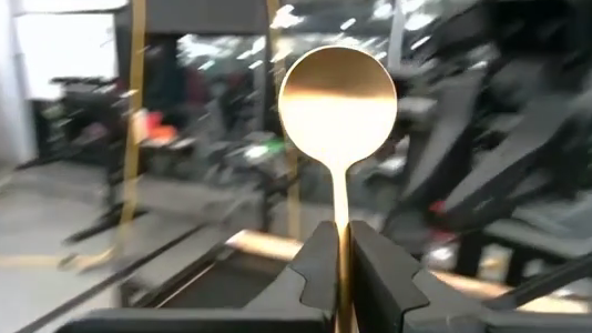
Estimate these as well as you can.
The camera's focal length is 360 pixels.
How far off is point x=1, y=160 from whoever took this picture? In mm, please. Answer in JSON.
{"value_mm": 3940}

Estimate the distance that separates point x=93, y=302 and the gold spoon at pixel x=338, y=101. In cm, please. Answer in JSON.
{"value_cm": 232.5}

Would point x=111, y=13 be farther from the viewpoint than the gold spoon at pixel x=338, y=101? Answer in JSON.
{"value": true}

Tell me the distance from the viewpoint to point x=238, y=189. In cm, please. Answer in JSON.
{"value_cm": 347.5}

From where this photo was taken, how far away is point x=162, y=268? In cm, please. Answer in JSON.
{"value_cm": 239.4}

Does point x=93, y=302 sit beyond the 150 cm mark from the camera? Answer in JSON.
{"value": true}

